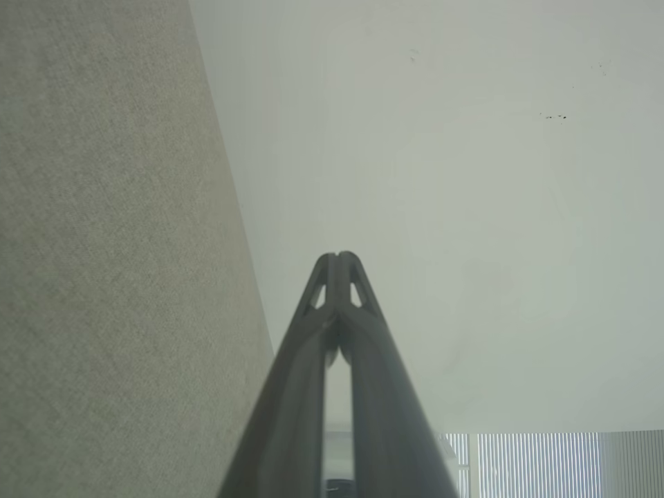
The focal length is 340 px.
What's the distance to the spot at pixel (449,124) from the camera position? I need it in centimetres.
56.3 centimetres
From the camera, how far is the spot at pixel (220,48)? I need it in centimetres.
51.6 centimetres
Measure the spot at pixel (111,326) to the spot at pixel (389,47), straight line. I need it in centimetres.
51.1 centimetres
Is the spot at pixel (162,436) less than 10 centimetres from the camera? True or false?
false
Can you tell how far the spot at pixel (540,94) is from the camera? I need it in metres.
0.522 metres
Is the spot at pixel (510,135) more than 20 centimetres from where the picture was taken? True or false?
true
